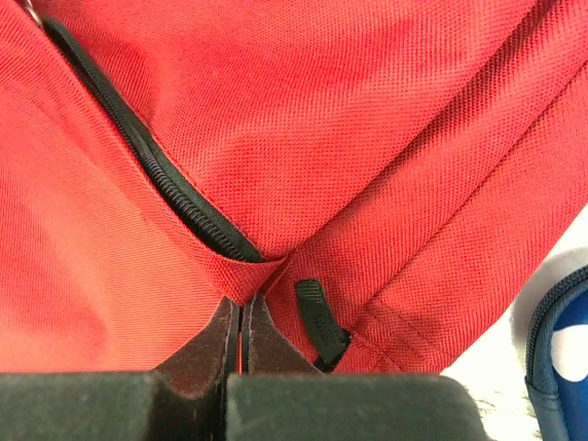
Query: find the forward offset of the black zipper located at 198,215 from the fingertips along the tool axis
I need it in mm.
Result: Approximately 11 mm.
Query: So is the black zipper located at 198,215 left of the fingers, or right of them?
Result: Left.
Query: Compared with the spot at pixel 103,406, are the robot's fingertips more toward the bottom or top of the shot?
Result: Top.
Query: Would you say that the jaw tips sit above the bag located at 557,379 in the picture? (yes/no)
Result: Yes.
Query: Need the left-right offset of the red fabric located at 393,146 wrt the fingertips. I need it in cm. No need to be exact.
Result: 5 cm to the right.
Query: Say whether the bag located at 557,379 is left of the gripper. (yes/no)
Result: No.
